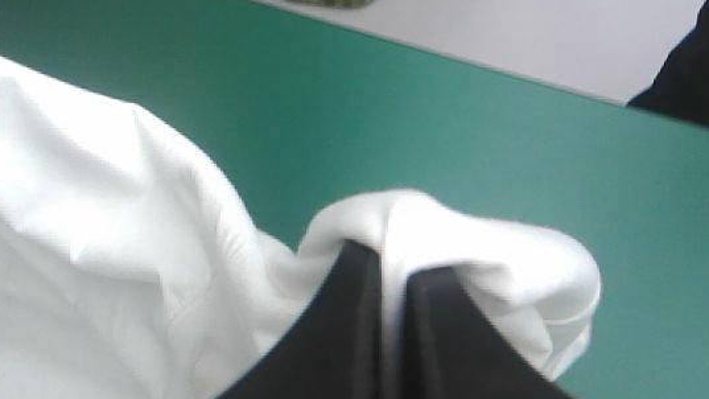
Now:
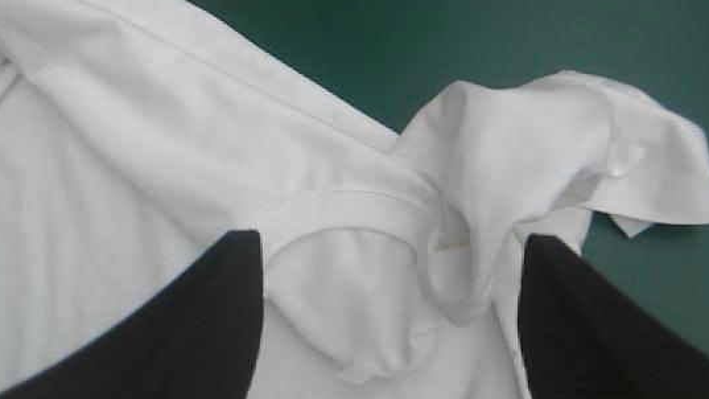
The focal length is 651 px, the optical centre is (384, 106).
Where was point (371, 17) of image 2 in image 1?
[347, 181]
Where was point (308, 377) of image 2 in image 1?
out of view
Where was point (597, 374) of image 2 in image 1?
on the gripper
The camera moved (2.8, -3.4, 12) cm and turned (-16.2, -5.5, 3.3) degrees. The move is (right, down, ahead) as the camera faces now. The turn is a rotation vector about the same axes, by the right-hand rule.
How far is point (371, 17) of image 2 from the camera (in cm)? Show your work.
Match in image 1: (347, 181)
Lens distortion: small
Corrected for the turn = (347, 181) rotated by (16.2, 5.5, -3.3) degrees = (409, -4)
Shift in x = 409 - 371 = 38 px
Pixels from centre = 409 - 384 = 25 px
Depth = (focal length · move right - pixels from centre · move ahead) / shift = (651 · 2.8 - 25 · 12) / 38 = (1822.8 - 300) / 38 = 1522.8 / 38 = 40.1 cm
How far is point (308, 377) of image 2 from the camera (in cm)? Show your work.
Match in image 1: out of view, so can't triangulate
Depth by eye ≈ 33.9 cm
